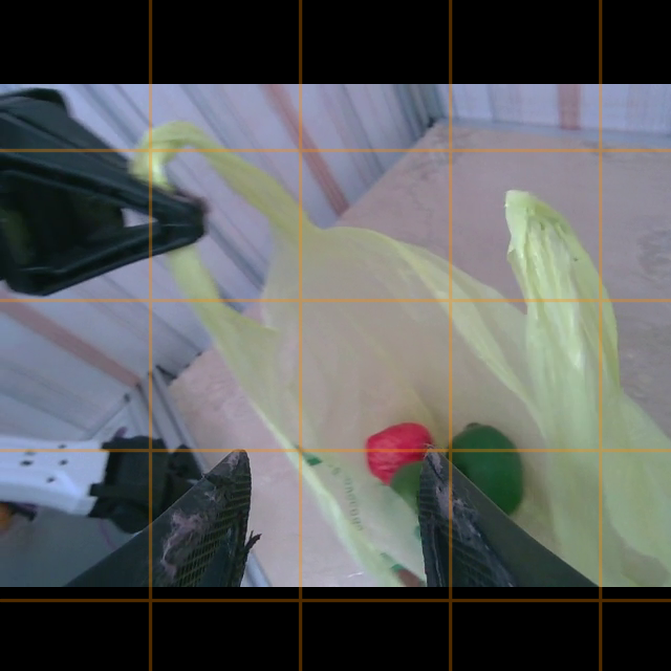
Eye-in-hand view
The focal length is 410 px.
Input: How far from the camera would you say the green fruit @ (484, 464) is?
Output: about 0.348 meters
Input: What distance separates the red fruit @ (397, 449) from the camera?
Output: about 0.399 meters
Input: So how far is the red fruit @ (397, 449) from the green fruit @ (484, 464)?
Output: about 0.083 meters
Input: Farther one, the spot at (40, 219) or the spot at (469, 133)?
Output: the spot at (469, 133)
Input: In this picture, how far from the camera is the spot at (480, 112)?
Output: about 0.752 meters
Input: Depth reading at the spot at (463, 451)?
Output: about 0.362 meters
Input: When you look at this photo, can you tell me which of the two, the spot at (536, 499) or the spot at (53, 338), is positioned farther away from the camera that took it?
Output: the spot at (53, 338)
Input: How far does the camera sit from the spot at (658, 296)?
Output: about 0.417 meters
